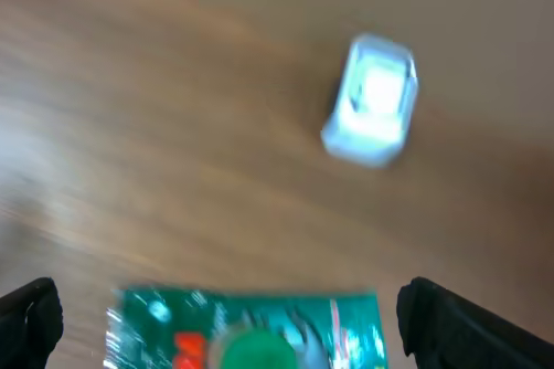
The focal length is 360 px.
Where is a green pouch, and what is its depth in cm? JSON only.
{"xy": [179, 328], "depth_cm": 35.7}
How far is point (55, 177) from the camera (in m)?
0.398
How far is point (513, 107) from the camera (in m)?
0.526
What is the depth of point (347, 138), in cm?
45.5
